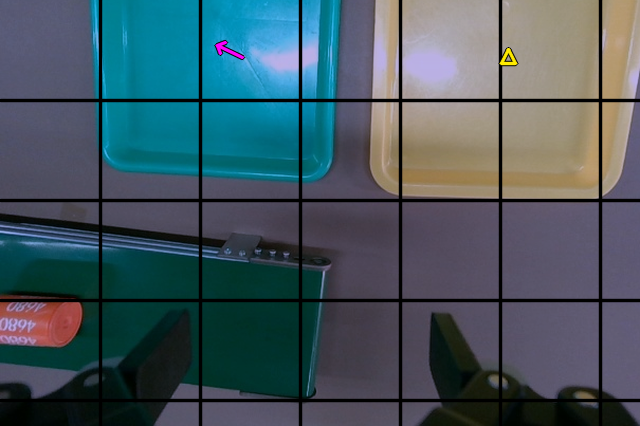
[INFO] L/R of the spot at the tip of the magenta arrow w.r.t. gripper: Left
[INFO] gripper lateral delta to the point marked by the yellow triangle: 19.0 centimeters to the right
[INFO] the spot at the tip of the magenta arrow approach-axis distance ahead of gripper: 29.6 centimeters
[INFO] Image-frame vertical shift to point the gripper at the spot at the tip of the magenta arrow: Up
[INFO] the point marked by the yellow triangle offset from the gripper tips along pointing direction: 28.4 centimeters
